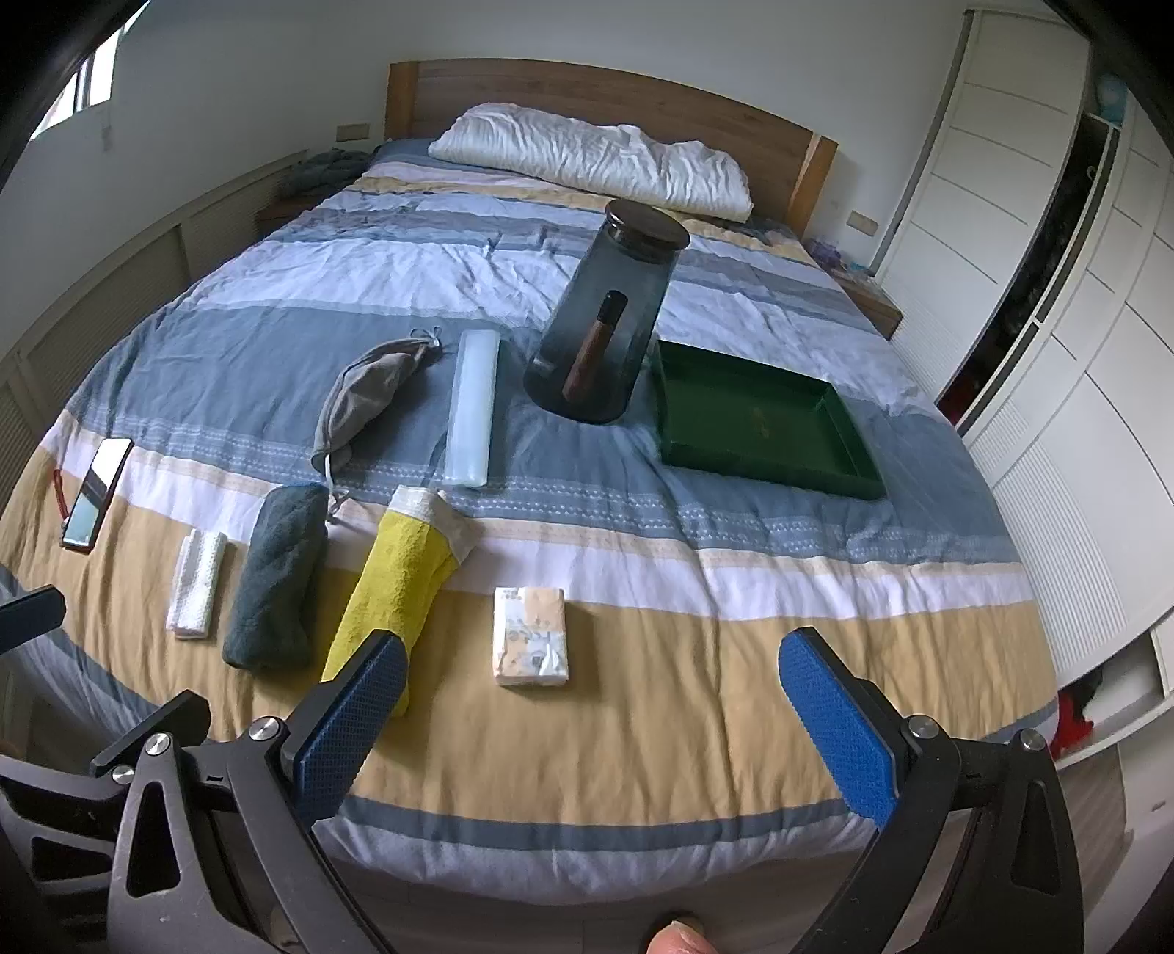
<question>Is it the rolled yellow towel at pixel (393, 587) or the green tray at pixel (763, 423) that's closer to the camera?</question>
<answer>rolled yellow towel</answer>
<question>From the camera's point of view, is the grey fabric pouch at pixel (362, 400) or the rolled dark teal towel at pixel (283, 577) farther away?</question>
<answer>grey fabric pouch</answer>
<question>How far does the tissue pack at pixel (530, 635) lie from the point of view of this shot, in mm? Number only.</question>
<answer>342</answer>
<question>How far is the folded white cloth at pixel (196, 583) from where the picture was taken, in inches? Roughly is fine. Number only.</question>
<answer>12</answer>
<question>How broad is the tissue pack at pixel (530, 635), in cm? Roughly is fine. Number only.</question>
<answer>6</answer>
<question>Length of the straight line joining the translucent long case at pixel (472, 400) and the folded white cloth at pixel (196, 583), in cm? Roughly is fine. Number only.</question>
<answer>36</answer>
